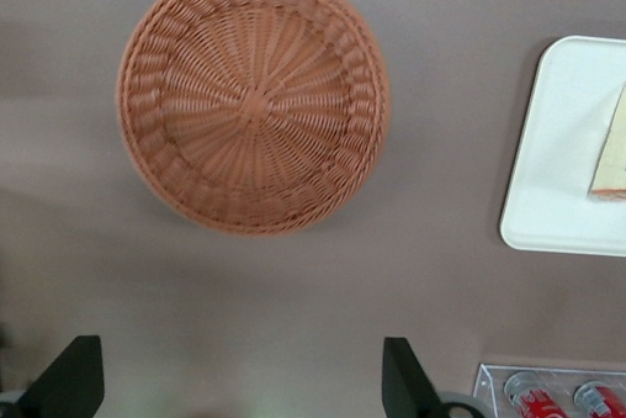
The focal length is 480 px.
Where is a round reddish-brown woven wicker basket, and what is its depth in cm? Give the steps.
Pixel: (252, 89)
Edges: (117, 98), (388, 98)
Size in the image = 388 − 117 = 271 px
True size ≈ 28.8 cm
Depth = focal length × true size / size in the image = 480 × 28.8 / 271 = 51.0 cm
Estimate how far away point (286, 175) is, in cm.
58.0
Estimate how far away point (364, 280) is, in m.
0.643
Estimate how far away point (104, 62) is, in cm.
55.1
